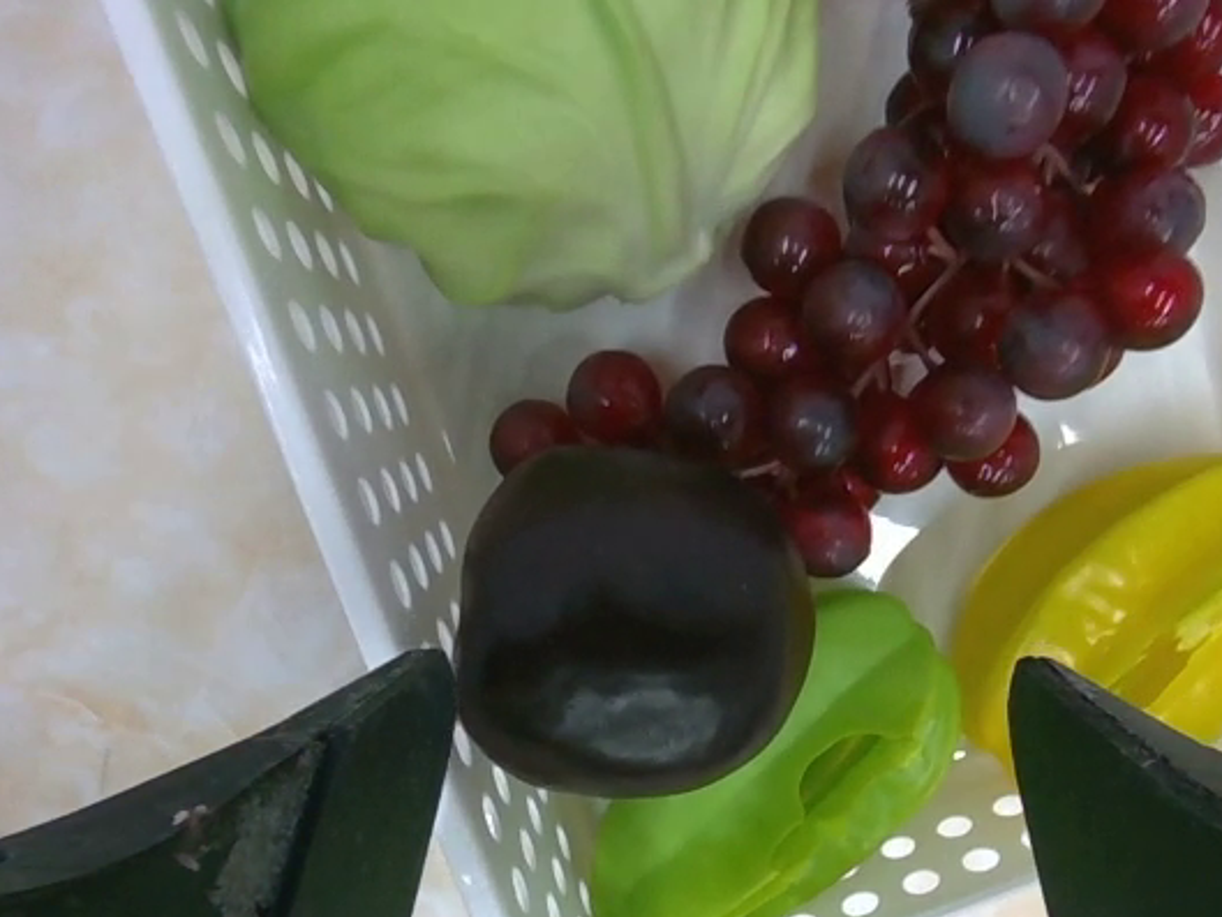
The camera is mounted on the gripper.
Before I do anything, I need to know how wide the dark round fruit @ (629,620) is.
0.059 metres
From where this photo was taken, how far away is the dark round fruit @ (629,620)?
0.151 metres
